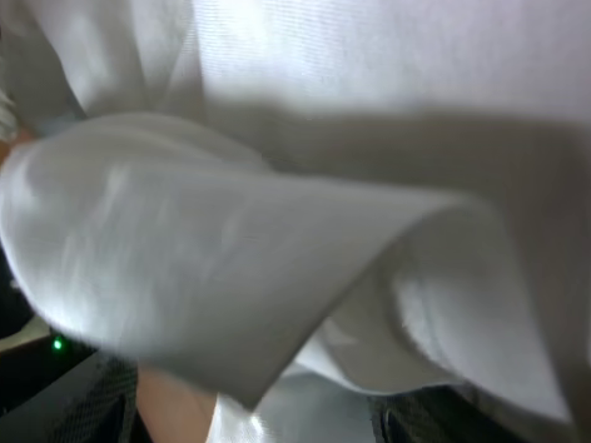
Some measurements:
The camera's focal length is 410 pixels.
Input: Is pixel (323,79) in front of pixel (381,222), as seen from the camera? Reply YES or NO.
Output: NO.
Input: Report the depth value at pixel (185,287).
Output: 6 cm.
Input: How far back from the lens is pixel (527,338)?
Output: 7 cm.
